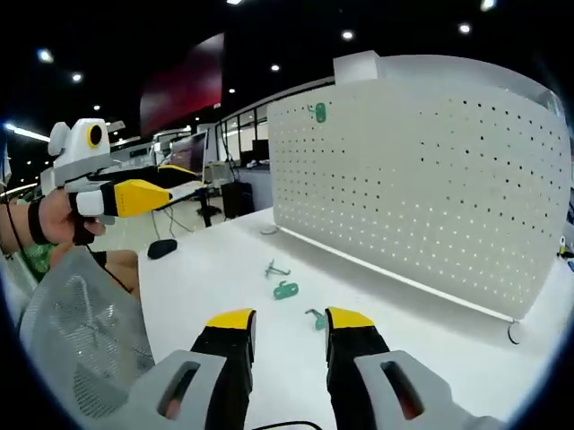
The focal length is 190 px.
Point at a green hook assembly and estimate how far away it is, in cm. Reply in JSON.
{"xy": [287, 289], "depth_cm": 30.4}
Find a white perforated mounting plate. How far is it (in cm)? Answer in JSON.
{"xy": [421, 179], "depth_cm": 24.3}
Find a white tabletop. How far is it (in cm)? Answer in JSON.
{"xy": [224, 278], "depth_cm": 36.0}
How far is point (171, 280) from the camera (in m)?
0.340
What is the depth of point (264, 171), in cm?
244.4
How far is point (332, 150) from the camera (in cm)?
35.9
